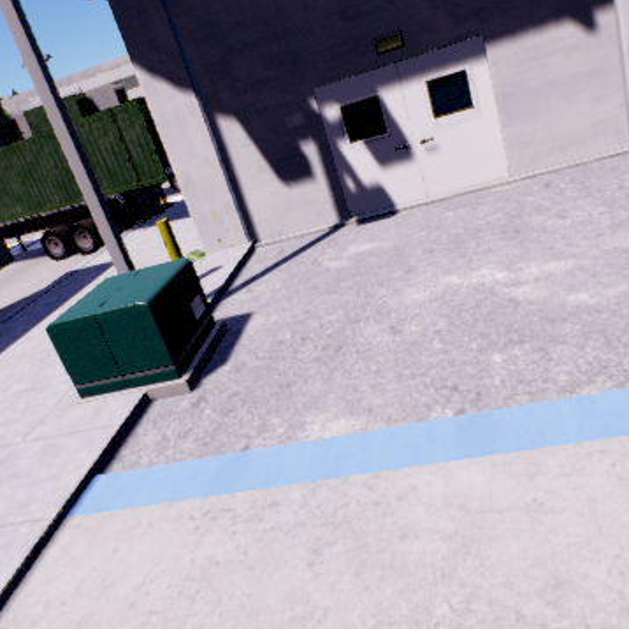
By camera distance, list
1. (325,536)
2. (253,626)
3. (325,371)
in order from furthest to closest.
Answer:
(325,371)
(325,536)
(253,626)

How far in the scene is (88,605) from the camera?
12.9ft

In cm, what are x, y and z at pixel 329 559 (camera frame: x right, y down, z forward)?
(9, 151, 367)

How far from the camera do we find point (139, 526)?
4509 millimetres

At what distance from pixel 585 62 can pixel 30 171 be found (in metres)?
14.8

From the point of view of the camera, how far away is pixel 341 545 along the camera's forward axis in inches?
147

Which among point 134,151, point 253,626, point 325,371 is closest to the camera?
point 253,626

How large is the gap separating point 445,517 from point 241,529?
4.72 ft

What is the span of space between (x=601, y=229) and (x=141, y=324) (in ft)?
18.5

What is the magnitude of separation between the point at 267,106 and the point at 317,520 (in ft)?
26.2

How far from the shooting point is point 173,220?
52.2 feet

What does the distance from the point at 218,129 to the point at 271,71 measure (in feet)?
4.80

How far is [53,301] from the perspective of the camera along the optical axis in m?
11.5

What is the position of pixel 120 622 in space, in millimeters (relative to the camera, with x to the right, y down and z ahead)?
(-1230, 1924, 3730)

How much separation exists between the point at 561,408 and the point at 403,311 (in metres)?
2.56

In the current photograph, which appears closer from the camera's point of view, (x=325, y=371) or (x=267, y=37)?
(x=325, y=371)

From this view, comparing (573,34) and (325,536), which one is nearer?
(325,536)

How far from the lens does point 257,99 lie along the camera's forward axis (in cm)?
993

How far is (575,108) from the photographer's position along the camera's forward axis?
30.6 feet

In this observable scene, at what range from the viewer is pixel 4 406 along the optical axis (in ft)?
23.7

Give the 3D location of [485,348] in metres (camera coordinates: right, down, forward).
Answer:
(1.60, 0.30, 5.34)

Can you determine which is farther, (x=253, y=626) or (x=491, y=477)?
(x=491, y=477)

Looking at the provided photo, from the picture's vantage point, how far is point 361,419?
496cm
